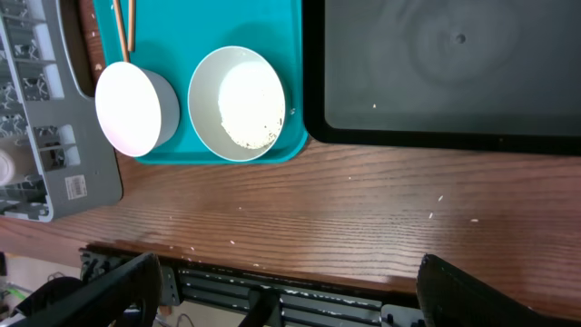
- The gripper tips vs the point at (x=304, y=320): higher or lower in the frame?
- Higher.
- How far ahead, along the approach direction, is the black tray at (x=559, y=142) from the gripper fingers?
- 6.2 in.
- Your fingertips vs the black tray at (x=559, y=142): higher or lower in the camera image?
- Lower.
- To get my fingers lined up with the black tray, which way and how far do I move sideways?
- 8.8 in to the right.
